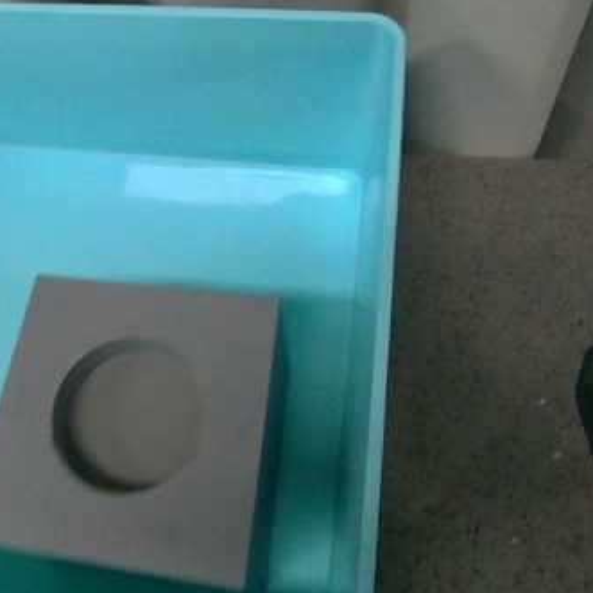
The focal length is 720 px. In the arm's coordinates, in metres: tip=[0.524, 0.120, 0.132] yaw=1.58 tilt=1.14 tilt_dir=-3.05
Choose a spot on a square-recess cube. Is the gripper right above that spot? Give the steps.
Square-recess cube: at (129, 457)
Where the gripper would land: (322, 574)
Offset right in the image ≈ -0.058 m
Offset up in the image ≈ 0.026 m
Image right, in the arm's axes = (cos(yaw), sin(yaw)) = (cos(1.58), sin(1.58)) = (-0.009, 1.000)
Image up, in the arm's axes = (-sin(yaw), cos(yaw)) = (-1.000, -0.009)
Move = offset right · image right + offset up · image up = -0.058 · (-0.009, 1.000) + 0.026 · (-1.000, -0.009) = (-0.025, -0.058) m
New position = tip + move = (0.524, 0.120) + (-0.025, -0.058) = (0.499, 0.062) m
Distance to move = √((-0.025)² + (-0.058)²) = 0.063 m
Lined up (within 0.02 m)? 0.063 ≥ 0.02, so no
